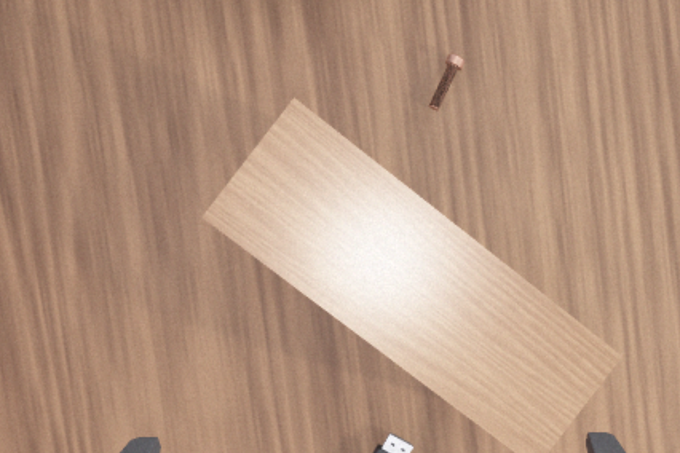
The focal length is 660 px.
Depth-wise, along the approach, the block near 411,283 lies in front of the fingers by five inches.
Compared with the fingertips, the bolt near 446,80 sits off to the side by one inch right.
